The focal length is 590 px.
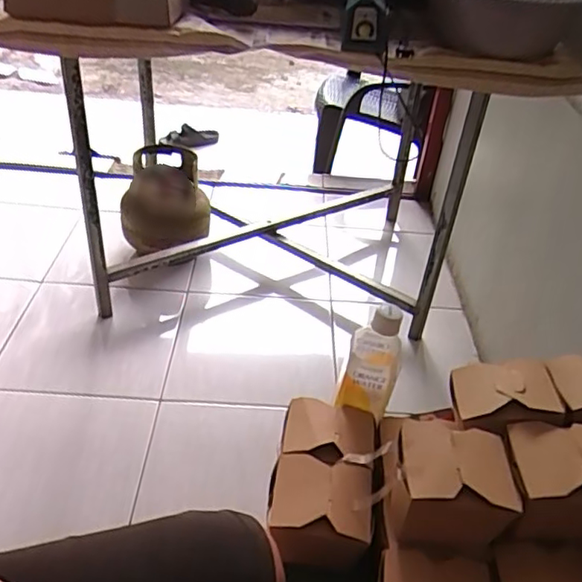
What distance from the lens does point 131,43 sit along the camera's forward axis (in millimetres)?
1059

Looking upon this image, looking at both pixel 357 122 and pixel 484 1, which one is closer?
pixel 484 1

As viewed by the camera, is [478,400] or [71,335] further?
[71,335]

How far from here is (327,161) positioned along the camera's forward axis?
93.28 inches

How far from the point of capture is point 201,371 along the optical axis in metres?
1.493

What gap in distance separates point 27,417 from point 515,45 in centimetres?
125.1

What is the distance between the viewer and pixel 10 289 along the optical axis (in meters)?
1.667

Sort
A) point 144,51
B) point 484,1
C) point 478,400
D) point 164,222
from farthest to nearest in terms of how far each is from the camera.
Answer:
1. point 164,222
2. point 144,51
3. point 484,1
4. point 478,400

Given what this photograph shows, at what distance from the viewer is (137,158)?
70.92 inches

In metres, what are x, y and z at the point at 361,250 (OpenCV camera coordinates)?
(0.243, -0.140, 2.051)

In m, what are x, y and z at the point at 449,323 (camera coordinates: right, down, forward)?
(0.437, 0.090, 1.645)

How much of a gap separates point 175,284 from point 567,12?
3.823 feet

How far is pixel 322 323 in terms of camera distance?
1.811 metres

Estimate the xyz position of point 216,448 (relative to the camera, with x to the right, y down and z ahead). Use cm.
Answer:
(-16.7, 35.1, 132.6)

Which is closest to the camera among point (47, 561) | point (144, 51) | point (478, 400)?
point (47, 561)

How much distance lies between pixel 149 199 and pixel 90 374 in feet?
1.863

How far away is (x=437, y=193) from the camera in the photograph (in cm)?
216.1

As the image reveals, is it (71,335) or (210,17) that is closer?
(210,17)

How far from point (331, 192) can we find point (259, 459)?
124.2 cm

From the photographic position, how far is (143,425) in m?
1.344

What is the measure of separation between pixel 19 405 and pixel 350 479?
101.2 cm

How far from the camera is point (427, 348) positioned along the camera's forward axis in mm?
1601

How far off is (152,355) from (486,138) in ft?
3.600
